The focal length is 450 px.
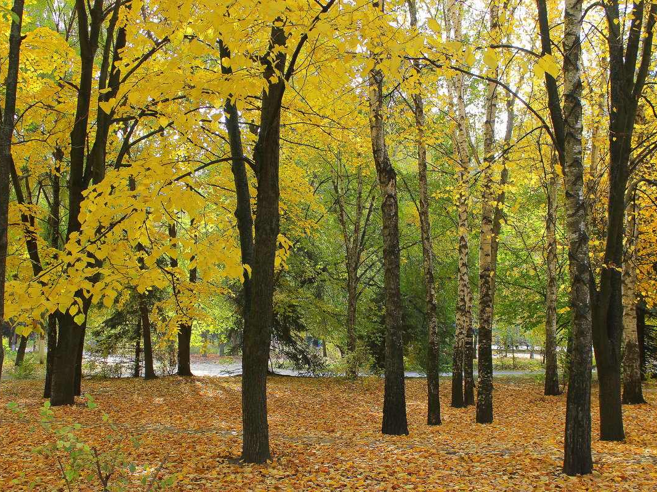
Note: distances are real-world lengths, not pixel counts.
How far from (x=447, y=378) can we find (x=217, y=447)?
14.4 m

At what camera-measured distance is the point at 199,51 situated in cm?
291

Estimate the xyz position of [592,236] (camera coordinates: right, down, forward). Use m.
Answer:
(6.63, -0.24, 11.18)

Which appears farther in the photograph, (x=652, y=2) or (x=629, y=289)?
(x=629, y=289)

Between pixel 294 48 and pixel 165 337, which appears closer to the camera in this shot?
pixel 294 48

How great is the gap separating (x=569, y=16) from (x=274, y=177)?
371 centimetres

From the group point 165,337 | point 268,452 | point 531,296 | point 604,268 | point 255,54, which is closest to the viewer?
point 255,54

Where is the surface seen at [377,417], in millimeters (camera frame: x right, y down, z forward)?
(1021, 3548, 9241)

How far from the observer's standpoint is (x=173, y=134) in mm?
9593

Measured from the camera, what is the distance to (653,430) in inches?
285

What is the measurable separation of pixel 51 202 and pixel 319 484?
43.8 feet

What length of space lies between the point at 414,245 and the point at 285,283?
5.16 m

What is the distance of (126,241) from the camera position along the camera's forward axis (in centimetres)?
397

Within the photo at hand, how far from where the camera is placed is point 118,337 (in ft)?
48.8

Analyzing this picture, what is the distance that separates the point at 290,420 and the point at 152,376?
7.82 metres

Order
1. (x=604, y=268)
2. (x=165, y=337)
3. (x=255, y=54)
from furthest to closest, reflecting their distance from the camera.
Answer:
(x=165, y=337) > (x=604, y=268) > (x=255, y=54)

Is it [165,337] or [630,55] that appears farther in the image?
[165,337]

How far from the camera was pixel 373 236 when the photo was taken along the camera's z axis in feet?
61.9

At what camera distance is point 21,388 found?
11620 mm

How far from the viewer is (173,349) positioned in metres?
17.2

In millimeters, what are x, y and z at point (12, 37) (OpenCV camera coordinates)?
(-2368, -1564, 3368)

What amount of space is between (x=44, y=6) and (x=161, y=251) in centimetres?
1035

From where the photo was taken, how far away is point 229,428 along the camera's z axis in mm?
7312
